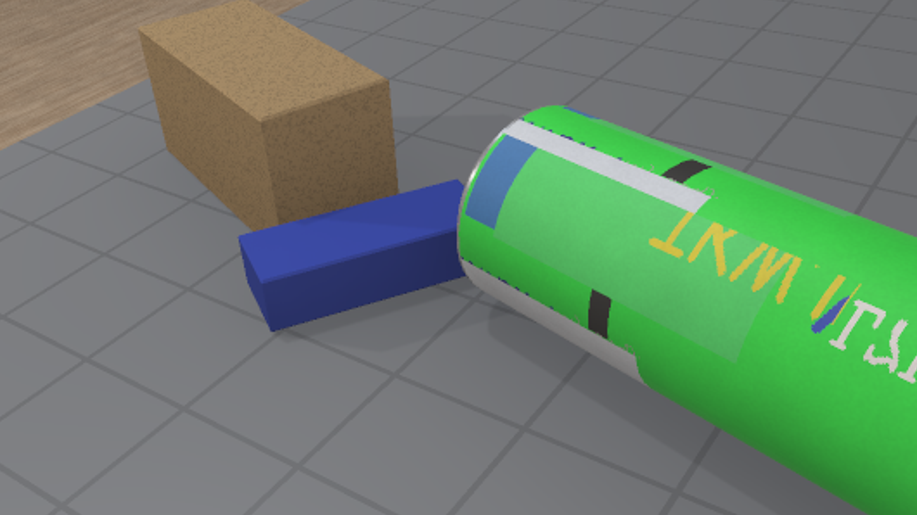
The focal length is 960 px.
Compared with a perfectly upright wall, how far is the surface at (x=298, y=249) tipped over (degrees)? 90°
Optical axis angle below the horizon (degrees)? 33°
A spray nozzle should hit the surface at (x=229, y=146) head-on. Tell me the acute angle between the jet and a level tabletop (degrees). 0°
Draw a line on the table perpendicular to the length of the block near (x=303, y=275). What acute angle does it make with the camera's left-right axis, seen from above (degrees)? 67°
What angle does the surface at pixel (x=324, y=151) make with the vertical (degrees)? 0°
